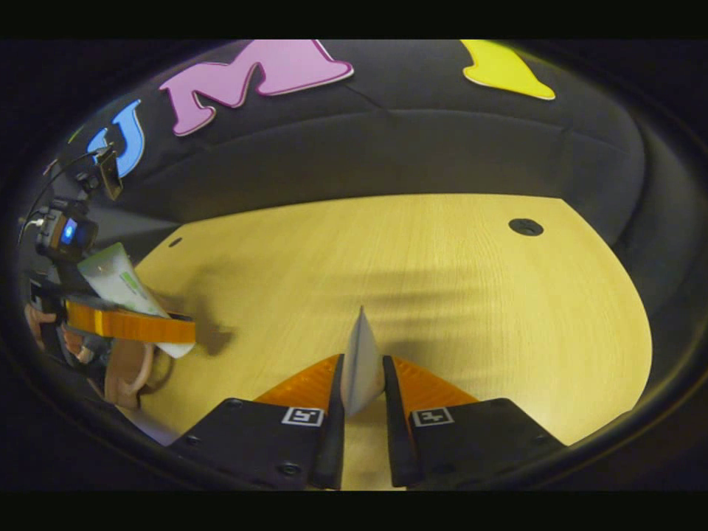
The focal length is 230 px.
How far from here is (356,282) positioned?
0.837 feet

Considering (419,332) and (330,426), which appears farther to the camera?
(419,332)

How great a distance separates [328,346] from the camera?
0.651 feet

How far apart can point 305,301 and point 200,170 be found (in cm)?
50.1

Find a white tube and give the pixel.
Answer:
(361, 361)

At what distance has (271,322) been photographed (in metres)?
0.232

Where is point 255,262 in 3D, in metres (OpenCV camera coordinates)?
(-0.155, -0.007, 0.328)

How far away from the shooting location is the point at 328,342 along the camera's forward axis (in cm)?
20.2

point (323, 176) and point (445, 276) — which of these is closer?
point (445, 276)

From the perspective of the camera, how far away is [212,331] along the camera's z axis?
0.784 feet

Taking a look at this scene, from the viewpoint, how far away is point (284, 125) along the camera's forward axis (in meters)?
0.307

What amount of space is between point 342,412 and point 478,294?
0.188 m

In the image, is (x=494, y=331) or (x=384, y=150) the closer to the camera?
(x=494, y=331)

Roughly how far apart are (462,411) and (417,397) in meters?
0.027

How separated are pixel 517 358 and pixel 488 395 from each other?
4.7 cm

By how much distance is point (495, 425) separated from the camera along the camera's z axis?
4.3cm

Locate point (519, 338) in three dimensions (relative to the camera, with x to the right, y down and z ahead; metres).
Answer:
(0.155, 0.073, 0.152)

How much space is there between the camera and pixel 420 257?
0.265 m
